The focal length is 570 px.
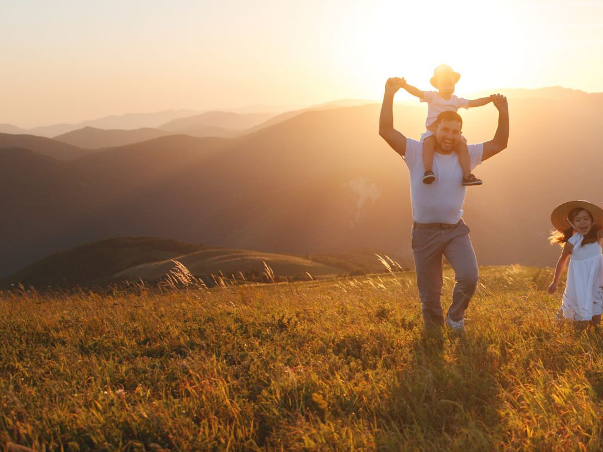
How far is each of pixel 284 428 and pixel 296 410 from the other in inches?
6.8

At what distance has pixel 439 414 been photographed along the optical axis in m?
3.24

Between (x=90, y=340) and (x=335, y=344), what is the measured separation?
7.32ft

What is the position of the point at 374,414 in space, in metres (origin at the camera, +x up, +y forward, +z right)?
(-1.07, 3.21, 0.42)

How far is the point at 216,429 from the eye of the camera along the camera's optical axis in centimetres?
313

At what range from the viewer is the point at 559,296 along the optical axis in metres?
8.75

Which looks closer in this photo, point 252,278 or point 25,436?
point 25,436

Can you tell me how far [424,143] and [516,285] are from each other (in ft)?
33.3

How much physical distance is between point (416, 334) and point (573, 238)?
179 cm

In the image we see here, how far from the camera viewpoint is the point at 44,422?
3.28 metres

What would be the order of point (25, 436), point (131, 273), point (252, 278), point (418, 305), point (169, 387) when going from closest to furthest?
1. point (25, 436)
2. point (169, 387)
3. point (418, 305)
4. point (252, 278)
5. point (131, 273)

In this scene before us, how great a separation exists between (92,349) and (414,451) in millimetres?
3375

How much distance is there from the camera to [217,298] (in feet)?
28.4

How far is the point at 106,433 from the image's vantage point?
3.16 metres

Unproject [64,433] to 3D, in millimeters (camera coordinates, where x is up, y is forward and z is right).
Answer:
(-1109, 3194, -1253)

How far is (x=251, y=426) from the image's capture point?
312cm

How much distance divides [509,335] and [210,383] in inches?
99.4

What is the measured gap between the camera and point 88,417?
3.33 meters

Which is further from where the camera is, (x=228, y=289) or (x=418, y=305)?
(x=228, y=289)

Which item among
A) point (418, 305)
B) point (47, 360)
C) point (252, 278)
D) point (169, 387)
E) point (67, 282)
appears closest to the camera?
point (169, 387)

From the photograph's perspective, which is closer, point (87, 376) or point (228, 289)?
point (87, 376)

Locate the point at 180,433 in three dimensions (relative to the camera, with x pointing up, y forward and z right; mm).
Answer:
(-1092, 3086, -628)

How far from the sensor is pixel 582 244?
17.1ft
